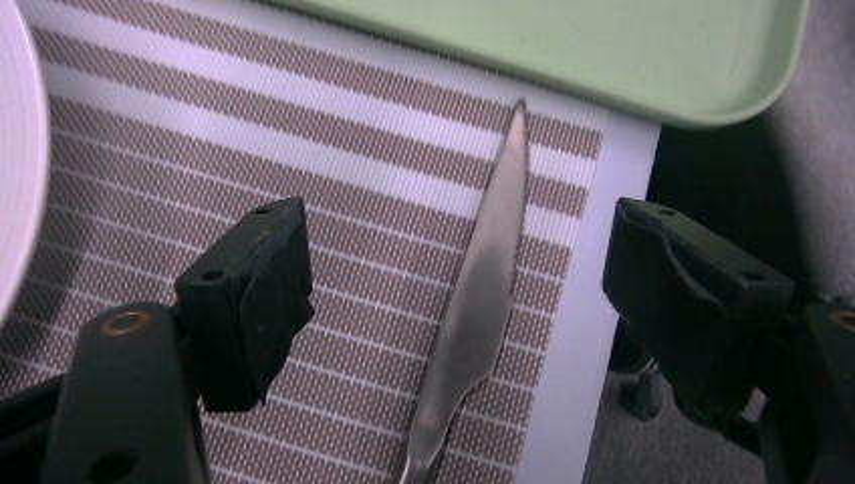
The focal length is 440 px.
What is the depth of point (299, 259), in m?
0.099
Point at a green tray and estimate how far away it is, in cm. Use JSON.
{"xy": [563, 47], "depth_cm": 16.4}
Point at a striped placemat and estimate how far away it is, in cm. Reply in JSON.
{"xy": [303, 152], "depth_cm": 15.8}
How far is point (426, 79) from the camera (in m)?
0.163
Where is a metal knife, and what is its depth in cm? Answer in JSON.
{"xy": [480, 293], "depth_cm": 15.0}
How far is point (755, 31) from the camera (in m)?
0.167
